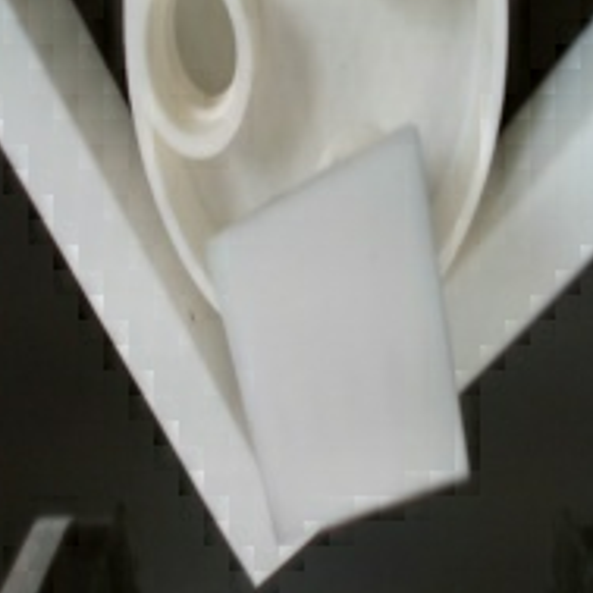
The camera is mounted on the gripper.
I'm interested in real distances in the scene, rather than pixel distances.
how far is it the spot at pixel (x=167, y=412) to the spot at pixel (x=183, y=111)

5.4 centimetres

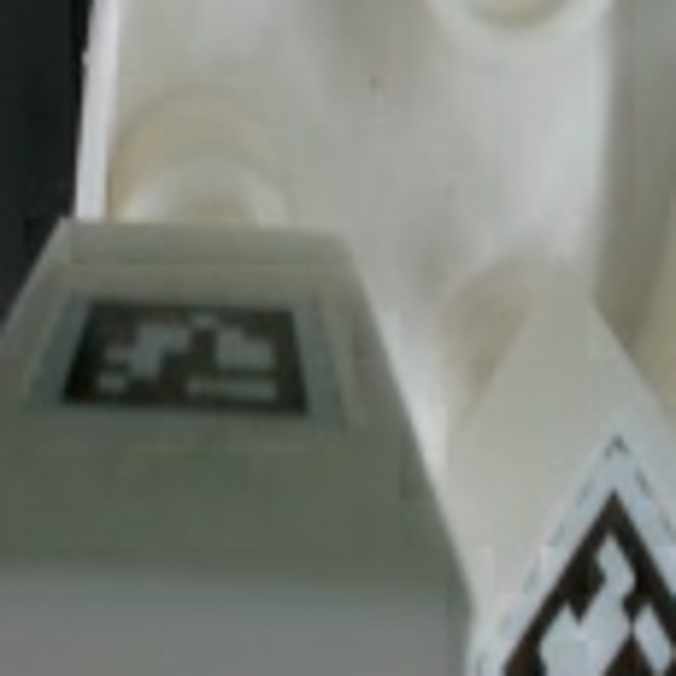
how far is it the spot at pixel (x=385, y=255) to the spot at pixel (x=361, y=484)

9.5 centimetres

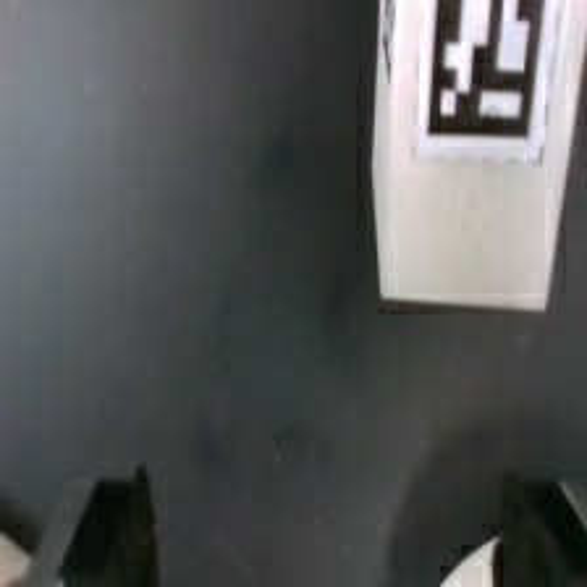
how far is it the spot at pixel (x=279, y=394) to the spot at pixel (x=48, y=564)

8.2 centimetres

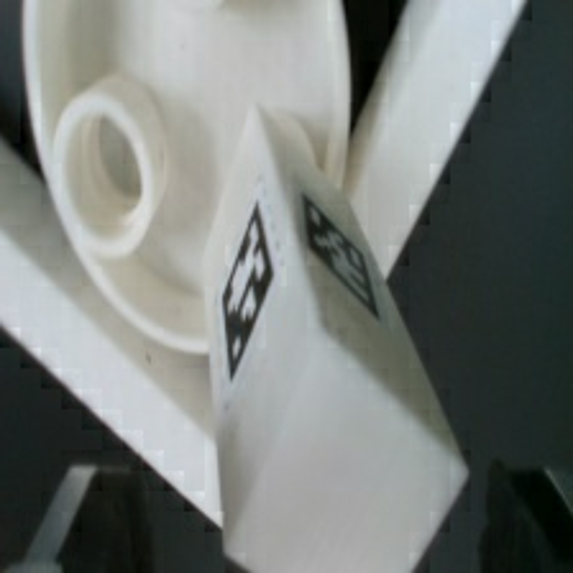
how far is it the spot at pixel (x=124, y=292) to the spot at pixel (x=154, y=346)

2.0 centimetres

